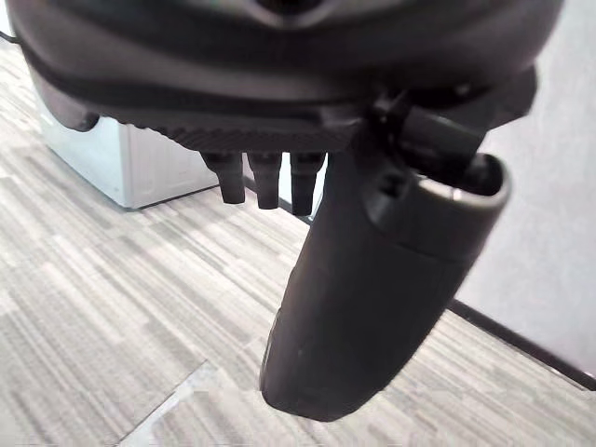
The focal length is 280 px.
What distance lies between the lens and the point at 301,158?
10.5 cm

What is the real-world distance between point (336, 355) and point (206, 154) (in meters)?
0.08

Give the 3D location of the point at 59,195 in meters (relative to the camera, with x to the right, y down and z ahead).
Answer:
(-0.813, -0.129, 0.950)

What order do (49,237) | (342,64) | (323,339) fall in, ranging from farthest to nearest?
(49,237), (323,339), (342,64)

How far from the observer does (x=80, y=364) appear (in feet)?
1.98

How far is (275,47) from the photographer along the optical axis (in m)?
0.04

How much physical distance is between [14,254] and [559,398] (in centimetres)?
170.0

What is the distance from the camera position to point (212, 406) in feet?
2.03

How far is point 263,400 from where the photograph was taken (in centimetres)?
65.4

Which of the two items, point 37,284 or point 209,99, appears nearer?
point 209,99

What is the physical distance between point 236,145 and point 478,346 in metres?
1.18

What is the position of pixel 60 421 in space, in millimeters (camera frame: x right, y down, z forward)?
(-442, 351, 514)

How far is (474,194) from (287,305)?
5.5cm

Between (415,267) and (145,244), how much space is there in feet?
3.28

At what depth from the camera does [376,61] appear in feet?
0.13

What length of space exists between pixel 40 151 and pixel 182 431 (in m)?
1.17

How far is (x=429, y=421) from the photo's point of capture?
0.73 m

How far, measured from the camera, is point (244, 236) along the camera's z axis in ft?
3.45

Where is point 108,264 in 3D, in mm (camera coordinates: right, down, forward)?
(-557, 94, 822)

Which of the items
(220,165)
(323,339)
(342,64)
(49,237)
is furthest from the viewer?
(49,237)

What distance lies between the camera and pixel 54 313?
0.67 metres

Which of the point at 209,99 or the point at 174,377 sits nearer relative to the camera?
the point at 209,99
